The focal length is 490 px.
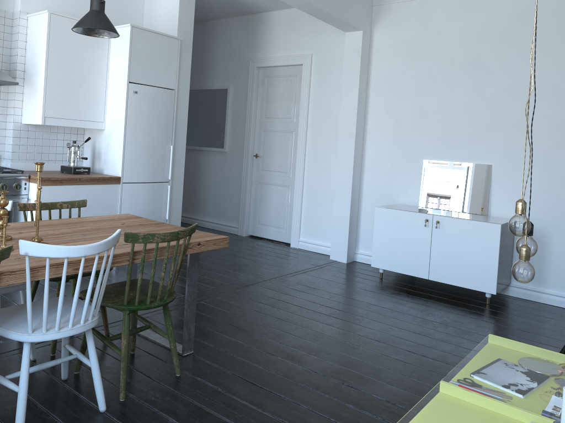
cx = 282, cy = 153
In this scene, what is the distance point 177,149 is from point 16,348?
2.85m

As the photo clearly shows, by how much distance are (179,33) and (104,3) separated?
4.01 feet

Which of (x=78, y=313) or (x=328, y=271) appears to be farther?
(x=328, y=271)

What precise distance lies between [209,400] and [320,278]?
8.19 ft

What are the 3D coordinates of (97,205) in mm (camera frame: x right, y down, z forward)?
(-1739, 491, 4578)

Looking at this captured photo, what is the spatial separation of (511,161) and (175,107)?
3450 millimetres

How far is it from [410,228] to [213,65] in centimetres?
397

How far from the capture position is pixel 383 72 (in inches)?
218

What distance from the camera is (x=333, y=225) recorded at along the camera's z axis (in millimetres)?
5650

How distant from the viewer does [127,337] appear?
2.40m

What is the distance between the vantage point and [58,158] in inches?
195

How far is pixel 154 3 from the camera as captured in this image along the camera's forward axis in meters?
5.53

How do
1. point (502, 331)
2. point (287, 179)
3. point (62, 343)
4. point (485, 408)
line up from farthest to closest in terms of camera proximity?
point (485, 408)
point (287, 179)
point (502, 331)
point (62, 343)

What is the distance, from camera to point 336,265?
17.7 feet

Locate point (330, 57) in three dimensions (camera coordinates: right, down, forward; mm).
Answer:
(588, -1186, 5984)

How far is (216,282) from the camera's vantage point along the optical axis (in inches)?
175

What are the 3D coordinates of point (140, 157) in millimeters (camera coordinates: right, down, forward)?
(-1430, 42, 4889)

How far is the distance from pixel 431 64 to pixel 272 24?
2.34 metres

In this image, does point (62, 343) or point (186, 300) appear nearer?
point (62, 343)

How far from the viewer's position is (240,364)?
111 inches

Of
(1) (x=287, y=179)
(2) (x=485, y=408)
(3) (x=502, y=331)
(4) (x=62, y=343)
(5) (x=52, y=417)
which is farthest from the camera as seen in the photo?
(2) (x=485, y=408)

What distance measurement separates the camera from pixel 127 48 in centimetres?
475

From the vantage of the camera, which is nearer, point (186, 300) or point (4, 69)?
point (186, 300)
